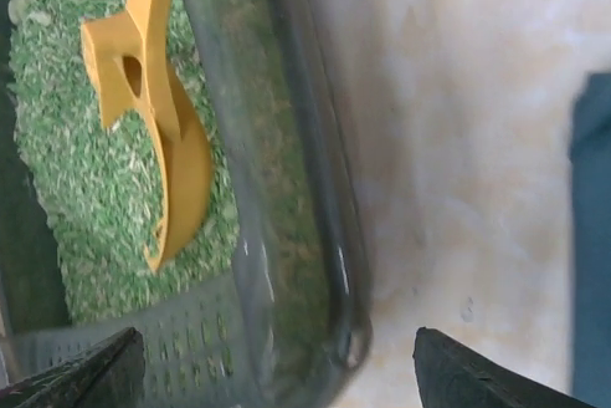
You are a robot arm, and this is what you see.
Operator: The green litter located at <93, 177> and the yellow litter scoop located at <124, 44>: which one is farther from the gripper's fingertips?
Robot: the green litter
Operator: Is the green litter located at <93, 177> a place that the litter box located at <257, 347> reaches by moving closer to the camera or farther from the camera?
Robot: farther
Operator: Going by the photo, to move the green litter located at <93, 177> to where the litter box located at <257, 347> is, would you go right or left?
Robot: right
Operator: Regarding the picture, is the yellow litter scoop located at <124, 44> down or up from the litter box located at <257, 347>?
Robot: up
